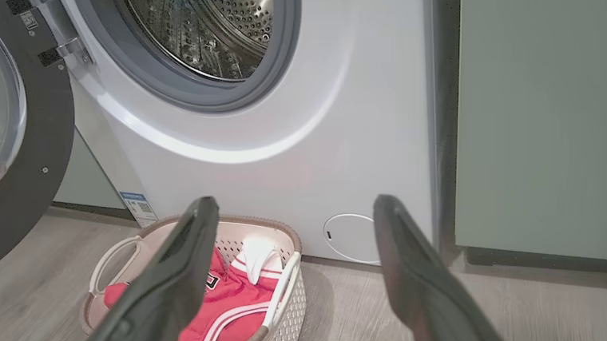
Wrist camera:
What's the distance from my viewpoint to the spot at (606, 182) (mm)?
approximately 453 millimeters

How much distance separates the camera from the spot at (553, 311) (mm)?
approximately 568 millimeters

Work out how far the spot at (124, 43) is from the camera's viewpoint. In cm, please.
approximately 60.4 centimeters

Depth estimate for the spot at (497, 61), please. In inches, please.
approximately 16.3 inches

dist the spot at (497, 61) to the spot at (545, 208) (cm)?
approximately 21.4 centimeters

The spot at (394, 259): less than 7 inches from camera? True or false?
true

